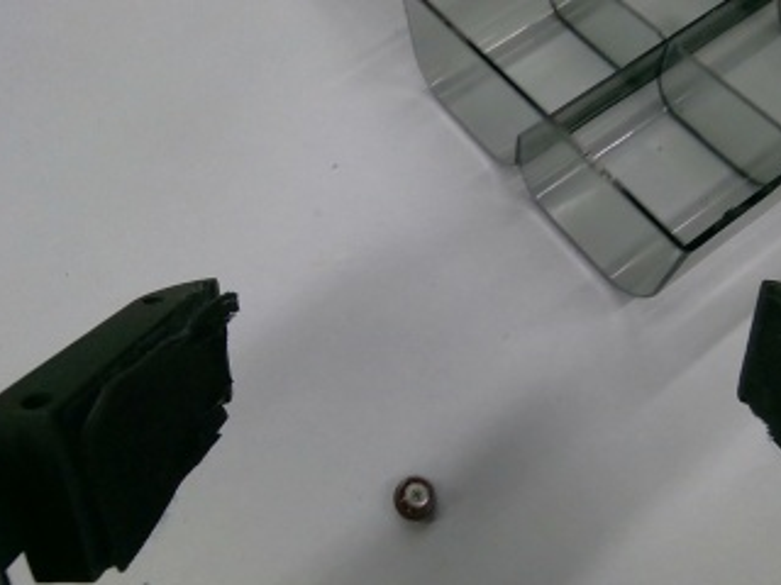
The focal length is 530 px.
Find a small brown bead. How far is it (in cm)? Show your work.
Location: (416, 498)
Endpoints: (414, 476), (414, 520)
Apparent size = 520 − 476 = 44 px
Real size ≈ 1.2 cm
Depth = focal length × real size ÷ apparent size = 530 × 1.2 ÷ 44 = 14.5 cm
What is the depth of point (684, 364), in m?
0.158
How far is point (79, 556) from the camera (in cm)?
6.1
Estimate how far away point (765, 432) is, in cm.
14.9
